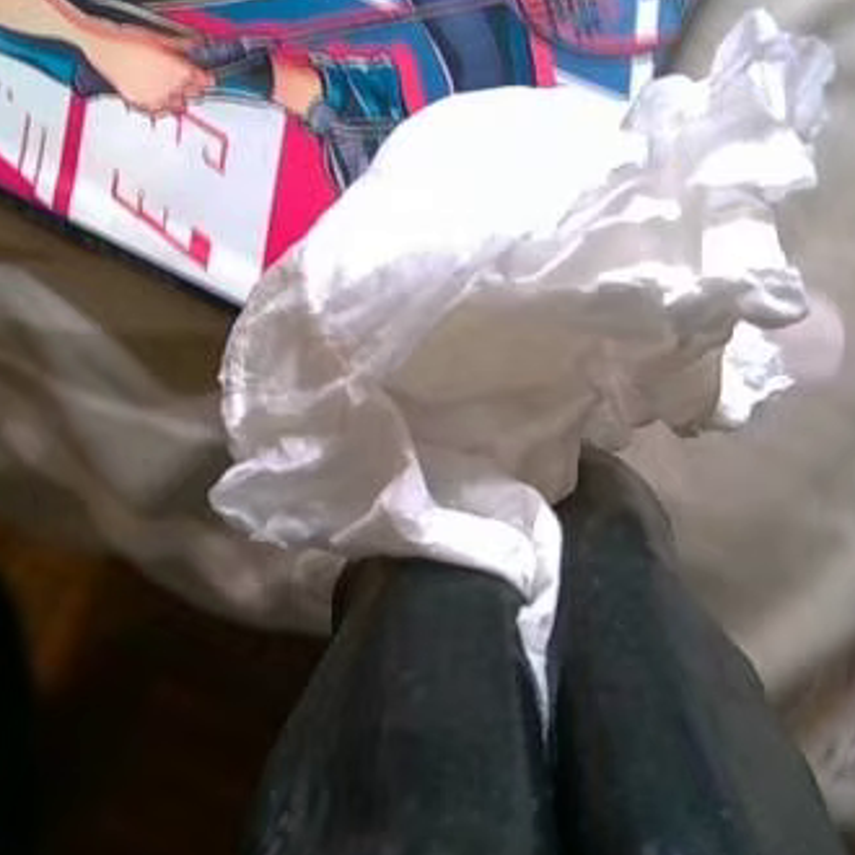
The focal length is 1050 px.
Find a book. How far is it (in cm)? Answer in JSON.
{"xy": [159, 37], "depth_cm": 21.7}
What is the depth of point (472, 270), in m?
0.07
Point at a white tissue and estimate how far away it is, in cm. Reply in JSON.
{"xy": [553, 275], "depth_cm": 7.4}
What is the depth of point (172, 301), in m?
0.23
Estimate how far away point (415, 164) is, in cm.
7.8
